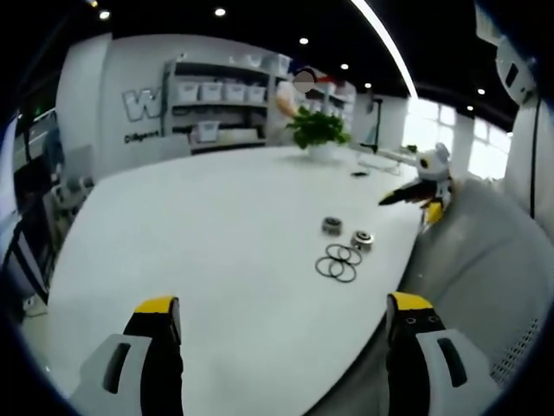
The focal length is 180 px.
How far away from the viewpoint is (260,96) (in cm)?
217.9

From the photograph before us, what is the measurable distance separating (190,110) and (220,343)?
9.307 ft

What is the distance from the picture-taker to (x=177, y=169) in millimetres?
731

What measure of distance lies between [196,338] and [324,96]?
402.5 centimetres

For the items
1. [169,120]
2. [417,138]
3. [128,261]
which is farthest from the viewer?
[417,138]

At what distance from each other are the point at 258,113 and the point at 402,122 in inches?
157.31

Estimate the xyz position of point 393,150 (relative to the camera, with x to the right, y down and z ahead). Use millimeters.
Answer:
(3184, -1736, 4280)

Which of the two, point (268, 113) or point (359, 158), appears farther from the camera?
point (268, 113)

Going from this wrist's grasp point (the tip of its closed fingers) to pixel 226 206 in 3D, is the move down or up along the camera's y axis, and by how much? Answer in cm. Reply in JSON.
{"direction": "up", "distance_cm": 7.1}

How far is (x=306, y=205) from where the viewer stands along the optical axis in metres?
0.447

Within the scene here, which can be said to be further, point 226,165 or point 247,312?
point 226,165

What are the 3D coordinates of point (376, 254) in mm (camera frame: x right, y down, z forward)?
(171, 75, 288)

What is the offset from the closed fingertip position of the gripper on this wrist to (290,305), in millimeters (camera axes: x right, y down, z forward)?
(8, 51, 81)

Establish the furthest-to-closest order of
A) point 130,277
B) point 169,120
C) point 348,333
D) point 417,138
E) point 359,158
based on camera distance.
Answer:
point 417,138, point 169,120, point 359,158, point 130,277, point 348,333

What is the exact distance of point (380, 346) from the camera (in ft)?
0.468

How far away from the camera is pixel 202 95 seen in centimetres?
173.3

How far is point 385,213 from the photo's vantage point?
0.439 meters

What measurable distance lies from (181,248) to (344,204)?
0.401 meters

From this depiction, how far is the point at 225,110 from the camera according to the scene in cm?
248.6

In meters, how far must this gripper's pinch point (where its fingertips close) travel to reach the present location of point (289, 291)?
0.109

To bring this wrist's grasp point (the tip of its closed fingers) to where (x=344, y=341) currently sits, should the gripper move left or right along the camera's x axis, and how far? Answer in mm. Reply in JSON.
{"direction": "right", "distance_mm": 65}

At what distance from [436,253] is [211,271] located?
0.400 meters

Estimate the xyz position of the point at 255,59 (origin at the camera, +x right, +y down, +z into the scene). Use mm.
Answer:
(-348, -2154, 1925)

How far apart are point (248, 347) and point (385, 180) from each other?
34.18 inches

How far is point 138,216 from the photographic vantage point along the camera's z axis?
345 mm

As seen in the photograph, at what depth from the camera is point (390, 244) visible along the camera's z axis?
1.027 ft

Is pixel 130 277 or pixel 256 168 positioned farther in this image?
pixel 256 168
